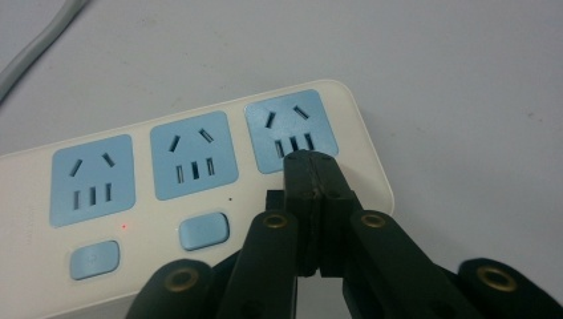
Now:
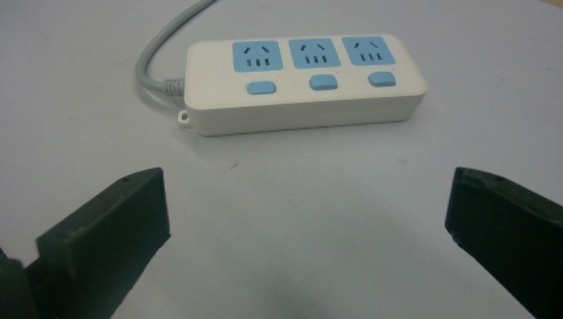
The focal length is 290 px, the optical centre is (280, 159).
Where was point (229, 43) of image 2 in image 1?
[47, 154]
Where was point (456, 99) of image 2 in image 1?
[452, 170]
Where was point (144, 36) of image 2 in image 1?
out of view
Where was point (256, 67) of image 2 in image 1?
[89, 208]
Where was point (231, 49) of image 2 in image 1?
[50, 170]
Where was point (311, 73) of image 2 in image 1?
[183, 210]
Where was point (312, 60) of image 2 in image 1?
[189, 173]
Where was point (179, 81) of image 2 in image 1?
out of view
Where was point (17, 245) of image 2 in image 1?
out of view
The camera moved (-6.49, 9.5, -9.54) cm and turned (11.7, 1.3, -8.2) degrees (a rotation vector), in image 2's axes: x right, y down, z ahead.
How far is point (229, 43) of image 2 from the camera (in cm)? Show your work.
Same point in image 1: (47, 154)
Lens distortion: small
Corrected for the turn = (47, 154) rotated by (-11.7, -1.3, 8.2) degrees = (34, 179)
Parallax in x = 34 - 229 = -195 px
Pixels from centre = 34 - 280 = -246 px
Depth = (focal length × move right - pixels from centre × move ahead) / parallax = (290 × (-6.49) - (-246) × (-9.54)) / (-195) = (-1882.1 - 2346.84) / (-195) = -4228.94 / (-195) = 21.7 cm
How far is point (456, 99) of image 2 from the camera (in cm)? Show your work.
Same point in image 1: (452, 170)
Lens distortion: small
Corrected for the turn = (452, 170) rotated by (-11.7, -1.3, 8.2) degrees = (442, 255)
Parallax in y = 255 - 99 = 156 px
Pixels from centre = 255 - 159 = 96 px
Depth = (focal length × move down - pixels from centre × move ahead) / parallax = (290 × 9.5 - 96 × (-9.54)) / 156 = (2755 - (-915.84)) / 156 = 3670.84 / 156 = 23.5 cm
